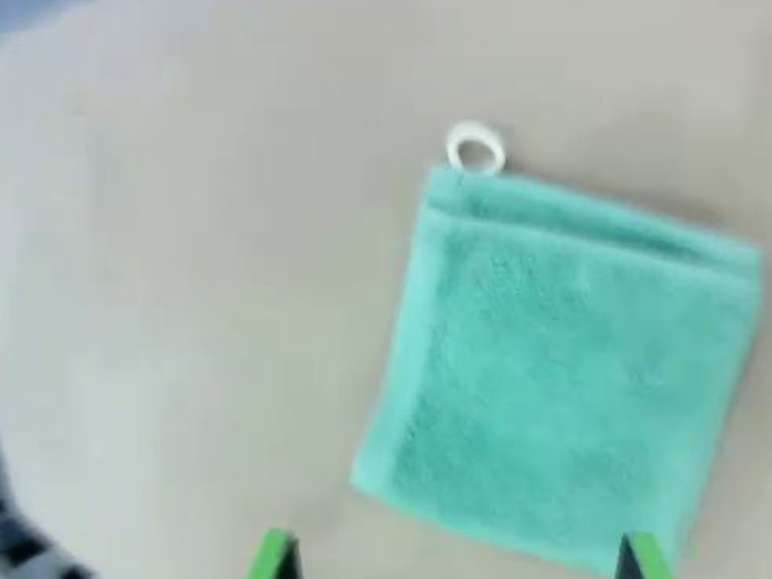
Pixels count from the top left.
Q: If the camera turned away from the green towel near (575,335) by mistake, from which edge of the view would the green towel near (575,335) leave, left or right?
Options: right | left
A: right
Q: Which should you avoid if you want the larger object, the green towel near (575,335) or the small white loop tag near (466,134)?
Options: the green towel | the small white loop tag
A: the small white loop tag
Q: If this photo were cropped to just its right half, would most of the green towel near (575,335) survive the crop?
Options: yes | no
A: yes
